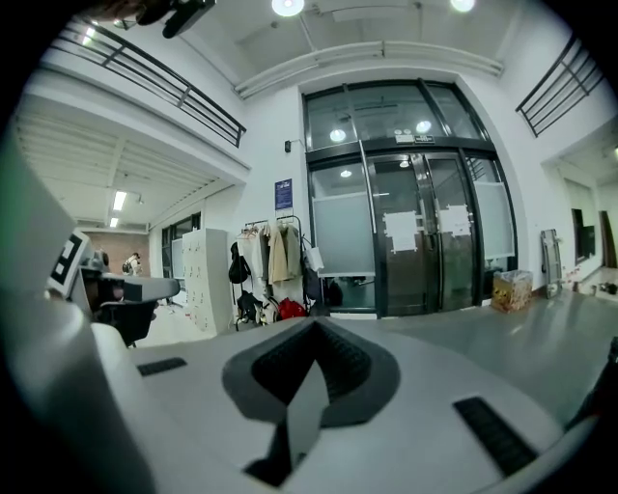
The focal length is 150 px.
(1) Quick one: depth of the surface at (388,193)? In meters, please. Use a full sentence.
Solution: From the viewpoint of this photo, the surface at (388,193) is 1.964 meters away.
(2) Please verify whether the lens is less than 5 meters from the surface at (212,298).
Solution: Yes
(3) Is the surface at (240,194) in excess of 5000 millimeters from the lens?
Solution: No
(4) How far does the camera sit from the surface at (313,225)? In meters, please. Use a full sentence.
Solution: Relative to the camera, the surface at (313,225) sits at a depth of 2.313 meters.
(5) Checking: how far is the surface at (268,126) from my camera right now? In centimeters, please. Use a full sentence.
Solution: Looking through the camera, the surface at (268,126) is about 229.9 centimeters away.
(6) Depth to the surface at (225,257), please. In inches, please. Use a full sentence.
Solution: In camera coordinates, the surface at (225,257) has a depth of 92.7 inches.
